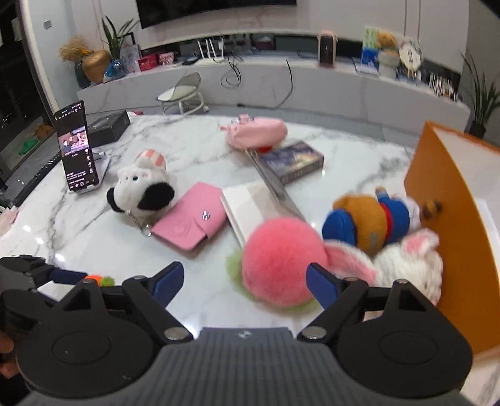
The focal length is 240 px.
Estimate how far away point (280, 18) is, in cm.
115.6
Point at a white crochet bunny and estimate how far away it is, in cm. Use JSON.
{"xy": [412, 259], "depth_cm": 13.3}
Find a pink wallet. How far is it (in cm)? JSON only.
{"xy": [198, 215], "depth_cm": 28.8}
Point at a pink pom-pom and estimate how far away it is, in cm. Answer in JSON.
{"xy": [280, 250], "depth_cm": 18.9}
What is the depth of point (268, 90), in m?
1.346
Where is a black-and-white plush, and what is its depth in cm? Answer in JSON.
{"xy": [143, 190], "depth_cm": 27.8}
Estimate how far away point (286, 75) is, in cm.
123.1
